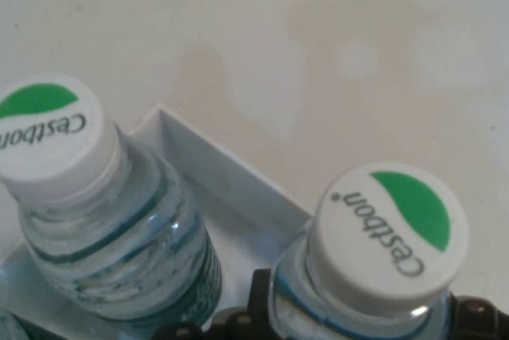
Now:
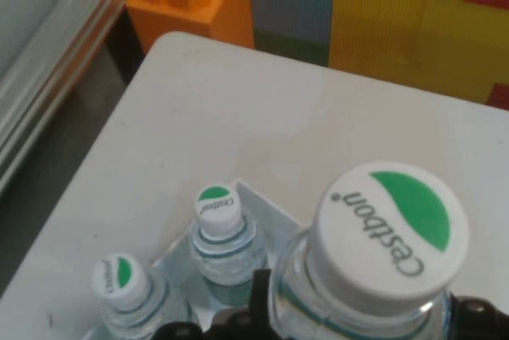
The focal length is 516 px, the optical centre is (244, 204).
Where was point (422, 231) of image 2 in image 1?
moved
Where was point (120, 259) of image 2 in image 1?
out of view
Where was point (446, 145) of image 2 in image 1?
[505, 62]
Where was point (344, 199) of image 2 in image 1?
moved
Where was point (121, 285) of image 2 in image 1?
out of view
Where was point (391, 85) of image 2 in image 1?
out of view
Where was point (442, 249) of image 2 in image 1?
moved
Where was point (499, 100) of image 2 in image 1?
out of view
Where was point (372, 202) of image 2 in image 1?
moved
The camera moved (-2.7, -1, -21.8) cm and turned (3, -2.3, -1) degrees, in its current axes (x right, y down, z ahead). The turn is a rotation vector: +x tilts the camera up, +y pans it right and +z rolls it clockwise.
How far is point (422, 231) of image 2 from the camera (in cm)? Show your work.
Same point in image 1: it moved, so can't triangulate
Estimated depth ≈ 11.6 cm
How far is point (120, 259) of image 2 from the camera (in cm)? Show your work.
Same point in image 1: out of view, so can't triangulate
Estimated depth ≈ 34.9 cm
